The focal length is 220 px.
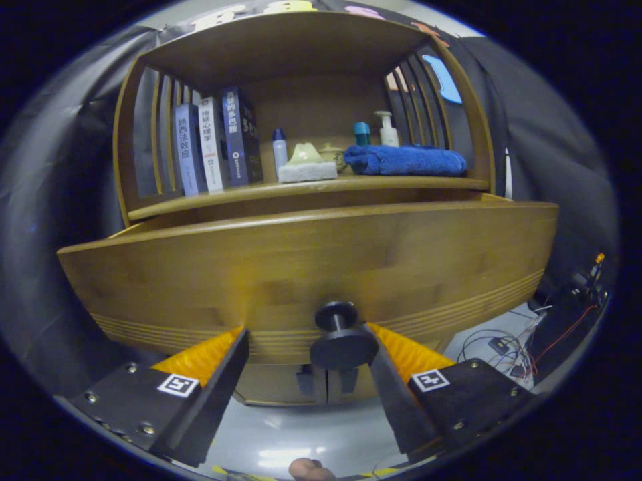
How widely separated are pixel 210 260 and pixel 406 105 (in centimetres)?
55.9

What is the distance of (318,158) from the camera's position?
24.7cm

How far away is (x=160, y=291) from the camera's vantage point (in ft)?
0.415

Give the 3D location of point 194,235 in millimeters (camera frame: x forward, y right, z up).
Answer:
(115, -75, 4)

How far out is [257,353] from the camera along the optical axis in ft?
0.493

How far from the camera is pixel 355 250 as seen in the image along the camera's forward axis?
12.7 cm

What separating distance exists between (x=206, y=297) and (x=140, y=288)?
64 mm

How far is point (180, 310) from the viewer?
0.133 meters

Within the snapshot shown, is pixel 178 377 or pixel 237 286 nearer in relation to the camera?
pixel 178 377

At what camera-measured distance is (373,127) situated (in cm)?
52.3

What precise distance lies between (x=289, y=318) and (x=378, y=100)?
664 mm

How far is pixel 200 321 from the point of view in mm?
137

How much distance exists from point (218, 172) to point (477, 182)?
1.512 ft

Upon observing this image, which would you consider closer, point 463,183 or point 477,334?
point 463,183

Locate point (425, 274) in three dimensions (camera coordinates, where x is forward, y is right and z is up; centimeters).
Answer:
(13.8, 7.3, -2.6)

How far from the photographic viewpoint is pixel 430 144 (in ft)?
1.245

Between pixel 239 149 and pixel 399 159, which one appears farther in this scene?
pixel 239 149

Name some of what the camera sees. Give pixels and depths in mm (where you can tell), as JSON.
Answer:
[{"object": "drawer knob", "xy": [342, 342]}, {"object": "countertop", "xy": [305, 188], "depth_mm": 234}, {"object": "blue towel", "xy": [404, 161], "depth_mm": 272}]
